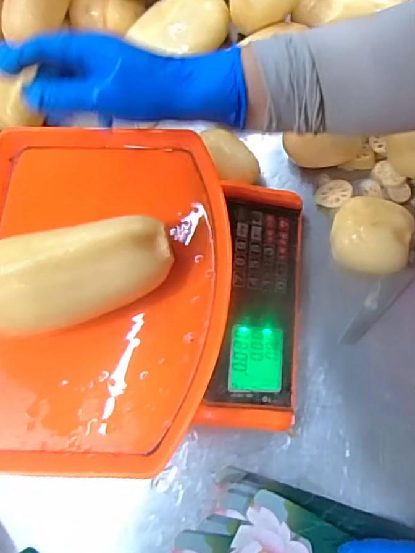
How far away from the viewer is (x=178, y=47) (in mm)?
560

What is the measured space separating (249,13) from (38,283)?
361 millimetres

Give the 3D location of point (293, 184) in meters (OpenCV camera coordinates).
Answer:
(0.103, -0.109, 0.538)

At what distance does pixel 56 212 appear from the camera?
0.488m

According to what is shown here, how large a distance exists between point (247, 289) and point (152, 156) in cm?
15.2

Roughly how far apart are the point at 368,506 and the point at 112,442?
0.245m

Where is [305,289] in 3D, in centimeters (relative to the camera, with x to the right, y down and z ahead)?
(11.1, 1.2, 51.5)

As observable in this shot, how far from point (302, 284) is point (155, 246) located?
0.636ft

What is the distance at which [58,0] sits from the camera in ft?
1.801

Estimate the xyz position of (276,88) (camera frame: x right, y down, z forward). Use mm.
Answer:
(53, -141, 338)

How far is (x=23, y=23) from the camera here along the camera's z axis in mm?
560

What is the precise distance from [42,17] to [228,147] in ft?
0.831

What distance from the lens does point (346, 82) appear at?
13.13 inches

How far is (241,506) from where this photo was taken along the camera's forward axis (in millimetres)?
457

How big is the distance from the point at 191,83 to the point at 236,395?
0.267m

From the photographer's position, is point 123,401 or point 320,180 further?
point 320,180

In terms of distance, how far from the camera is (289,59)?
0.334m

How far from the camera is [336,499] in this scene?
462 millimetres

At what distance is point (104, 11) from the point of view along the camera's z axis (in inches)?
22.91
